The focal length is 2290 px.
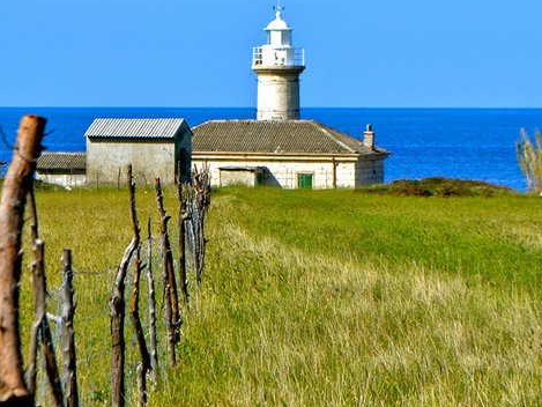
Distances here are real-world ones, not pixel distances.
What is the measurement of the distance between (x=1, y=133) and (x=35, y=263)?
2157mm

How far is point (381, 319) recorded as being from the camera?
72.7ft

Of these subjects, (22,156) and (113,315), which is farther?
(113,315)

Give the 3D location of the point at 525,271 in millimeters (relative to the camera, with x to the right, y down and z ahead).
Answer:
(3853, 1024, 34797)

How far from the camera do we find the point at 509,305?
81.8 ft

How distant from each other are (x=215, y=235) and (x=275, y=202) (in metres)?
31.0

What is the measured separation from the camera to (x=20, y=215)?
17.0 feet

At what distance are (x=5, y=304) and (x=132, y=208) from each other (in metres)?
14.0

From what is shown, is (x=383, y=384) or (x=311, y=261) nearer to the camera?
(x=383, y=384)

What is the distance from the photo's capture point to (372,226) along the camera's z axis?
54594 millimetres

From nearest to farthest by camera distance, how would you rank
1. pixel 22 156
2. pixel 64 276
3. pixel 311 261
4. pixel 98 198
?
pixel 22 156 → pixel 64 276 → pixel 311 261 → pixel 98 198

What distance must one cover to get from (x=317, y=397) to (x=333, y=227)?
38.1m

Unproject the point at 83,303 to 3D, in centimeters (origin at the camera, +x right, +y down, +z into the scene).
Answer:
(-193, 103, 2364)

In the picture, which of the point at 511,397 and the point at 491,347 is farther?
the point at 491,347

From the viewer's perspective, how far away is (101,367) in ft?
60.1

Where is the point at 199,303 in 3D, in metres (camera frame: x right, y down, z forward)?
(-0.77, 1.07, 24.57)

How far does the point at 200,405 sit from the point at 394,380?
2015 millimetres

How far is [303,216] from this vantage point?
62.0 m

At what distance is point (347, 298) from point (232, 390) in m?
9.32

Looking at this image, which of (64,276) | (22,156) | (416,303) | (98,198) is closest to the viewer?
(22,156)

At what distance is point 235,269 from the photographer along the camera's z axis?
3069 centimetres

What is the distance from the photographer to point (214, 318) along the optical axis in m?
22.8

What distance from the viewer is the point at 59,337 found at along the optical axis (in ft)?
50.4
